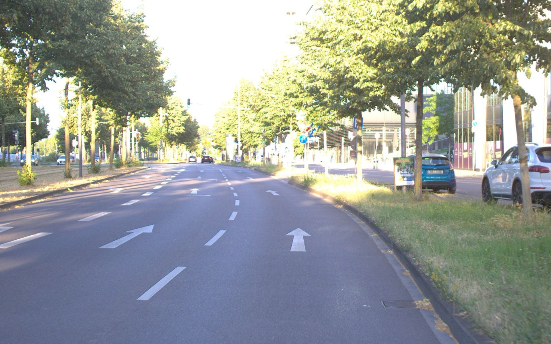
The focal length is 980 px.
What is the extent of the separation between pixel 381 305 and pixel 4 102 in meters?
68.3

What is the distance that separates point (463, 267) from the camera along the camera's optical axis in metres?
11.2

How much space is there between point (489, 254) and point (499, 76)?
3795 mm

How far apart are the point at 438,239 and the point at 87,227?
7668 millimetres

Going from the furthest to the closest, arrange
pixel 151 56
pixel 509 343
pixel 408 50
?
pixel 151 56
pixel 408 50
pixel 509 343

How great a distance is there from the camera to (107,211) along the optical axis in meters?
23.9

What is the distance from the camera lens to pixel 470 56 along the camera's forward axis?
617 inches

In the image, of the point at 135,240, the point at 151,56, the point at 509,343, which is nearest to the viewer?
the point at 509,343

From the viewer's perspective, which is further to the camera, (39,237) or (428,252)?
(39,237)

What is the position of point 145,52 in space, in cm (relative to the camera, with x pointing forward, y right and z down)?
(5331, -692, -626)

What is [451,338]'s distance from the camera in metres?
8.57

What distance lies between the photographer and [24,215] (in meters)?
22.1

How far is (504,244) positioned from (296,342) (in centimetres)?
635

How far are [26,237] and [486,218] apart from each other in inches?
346

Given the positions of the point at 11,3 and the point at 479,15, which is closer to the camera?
the point at 479,15

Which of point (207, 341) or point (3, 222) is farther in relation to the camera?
point (3, 222)

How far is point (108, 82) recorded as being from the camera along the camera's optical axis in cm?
4571

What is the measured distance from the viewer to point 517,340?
7.21 metres

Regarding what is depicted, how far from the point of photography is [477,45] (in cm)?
1535

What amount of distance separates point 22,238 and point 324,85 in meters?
22.5

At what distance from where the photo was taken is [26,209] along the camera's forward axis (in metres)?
24.2

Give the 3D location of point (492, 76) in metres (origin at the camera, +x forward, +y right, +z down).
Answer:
(15.65, 3.48, -1.45)

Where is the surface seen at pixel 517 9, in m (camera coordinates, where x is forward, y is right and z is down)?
(16.75, 4.15, -2.69)
